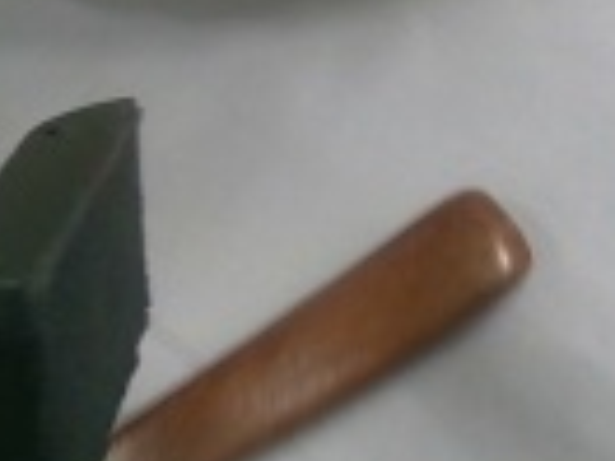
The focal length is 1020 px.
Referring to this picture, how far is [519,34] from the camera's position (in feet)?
0.53

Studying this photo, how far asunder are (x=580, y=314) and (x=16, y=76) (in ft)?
0.32

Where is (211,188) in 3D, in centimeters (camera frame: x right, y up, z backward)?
(-1.5, 0.7, -15.6)

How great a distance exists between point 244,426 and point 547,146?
0.200ft

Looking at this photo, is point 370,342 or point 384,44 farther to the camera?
point 384,44

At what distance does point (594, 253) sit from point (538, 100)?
0.086 feet

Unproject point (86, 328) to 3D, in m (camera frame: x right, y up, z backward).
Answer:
(-0.017, -0.008, -0.081)

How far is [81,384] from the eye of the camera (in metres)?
0.08

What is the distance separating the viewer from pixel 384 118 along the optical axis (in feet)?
0.52

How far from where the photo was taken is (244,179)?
0.16 m

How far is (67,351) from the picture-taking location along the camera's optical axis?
7.7 centimetres

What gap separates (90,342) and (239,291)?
6.6 centimetres

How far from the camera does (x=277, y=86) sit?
16.2 centimetres

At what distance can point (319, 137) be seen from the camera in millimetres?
158

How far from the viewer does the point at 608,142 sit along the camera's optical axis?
0.499ft

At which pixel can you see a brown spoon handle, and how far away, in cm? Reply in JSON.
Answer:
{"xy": [328, 342], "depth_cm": 13.9}

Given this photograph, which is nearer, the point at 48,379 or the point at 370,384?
the point at 48,379

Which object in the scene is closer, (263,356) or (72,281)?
(72,281)
